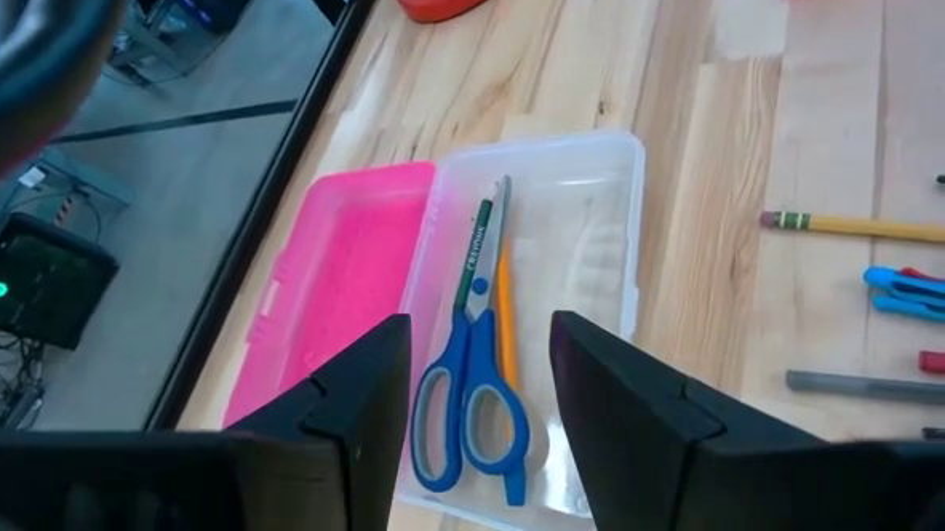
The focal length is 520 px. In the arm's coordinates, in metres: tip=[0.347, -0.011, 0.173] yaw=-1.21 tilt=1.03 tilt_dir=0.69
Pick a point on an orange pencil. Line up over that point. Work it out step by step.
Orange pencil: at (506, 315)
Going straight down, the gripper lands at: (644, 480)
Error right in the picture ≈ -0.057 m
Error up in the picture ≈ 0.093 m
Picture right, in the arm's axes = (cos(yaw), sin(yaw)) = (cos(-1.21), sin(-1.21)) = (0.353, -0.936)
Picture up, in the arm's axes = (-sin(yaw), cos(yaw)) = (0.936, 0.353)
Move = error right × picture right + error up × picture up = -0.057 × (0.353, -0.936) + 0.093 × (0.936, 0.353) = (0.067, 0.086) m
New position = tip + move = (0.347, -0.011) + (0.067, 0.086) = (0.414, 0.075) m
Distance to move = √(0.067² + 0.086²) = 0.109 m
Lined up already (within 0.02 m)? 0.109 ≥ 0.02, so no
